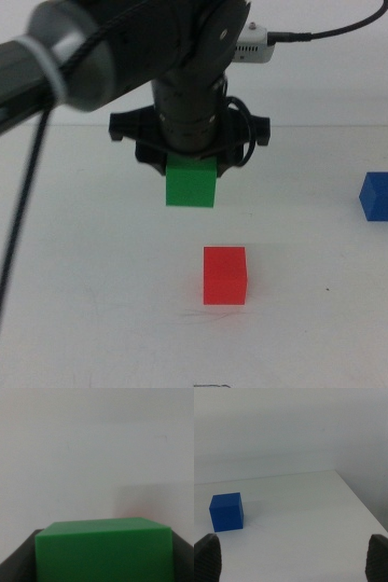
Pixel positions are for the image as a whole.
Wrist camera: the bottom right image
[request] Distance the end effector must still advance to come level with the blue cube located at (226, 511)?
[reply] 11.4 inches
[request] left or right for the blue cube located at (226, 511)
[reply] left
